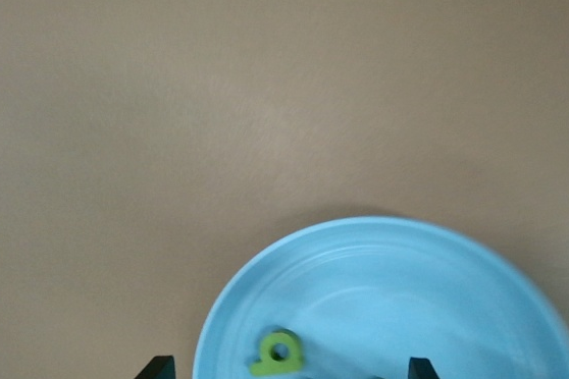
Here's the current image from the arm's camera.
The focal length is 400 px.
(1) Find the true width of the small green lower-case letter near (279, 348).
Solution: about 2.5 centimetres
